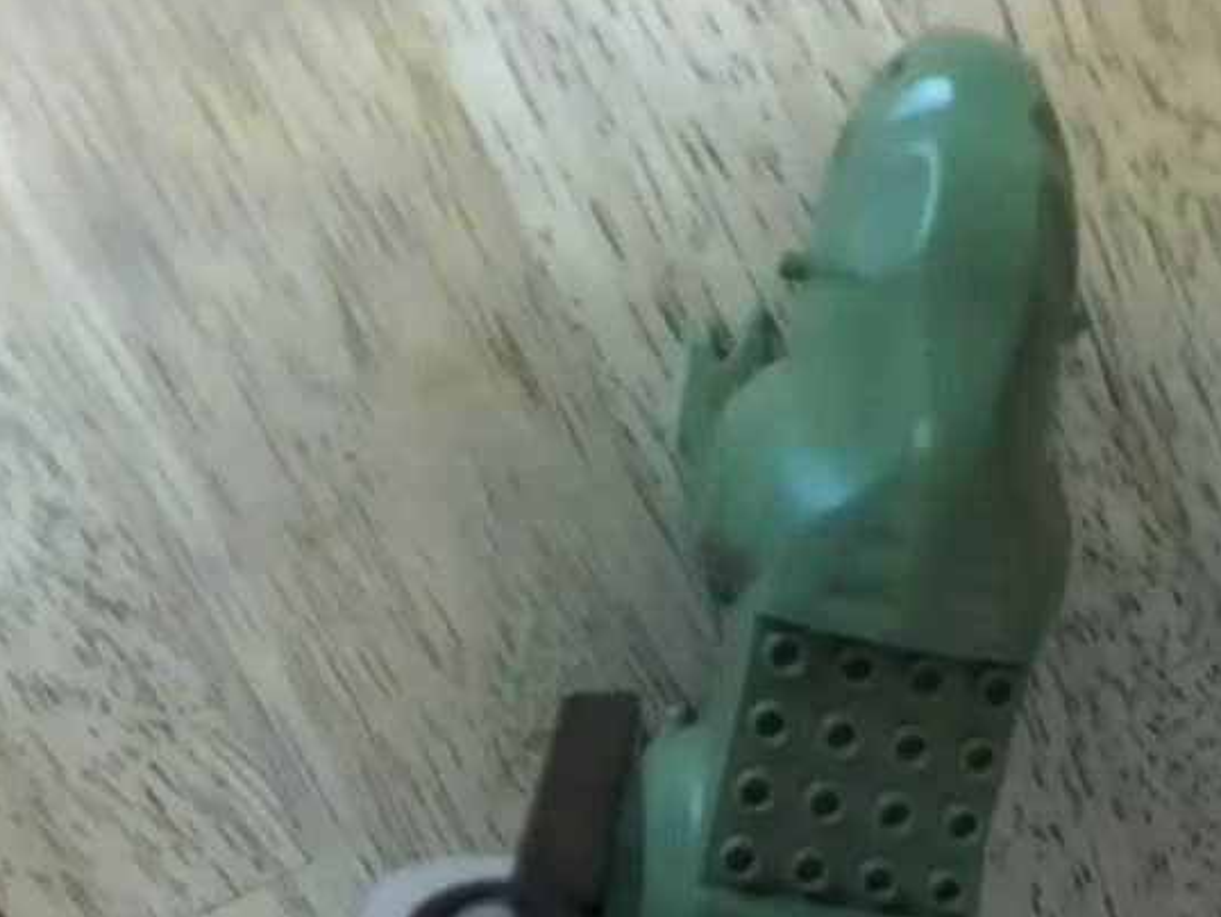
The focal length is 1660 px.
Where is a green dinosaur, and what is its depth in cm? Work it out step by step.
Position in the image: (886, 493)
Opposite edges: (690, 509), (1065, 565)
Size in the image = sqrt((1065 - 690)^2 + (565 - 509)^2) = 379 px
True size ≈ 4.2 cm
Depth = focal length * true size / size in the image = 1660 * 4.2 / 379 = 18.4 cm
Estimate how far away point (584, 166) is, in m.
0.213
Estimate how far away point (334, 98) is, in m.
0.207
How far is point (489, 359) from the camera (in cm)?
21.6
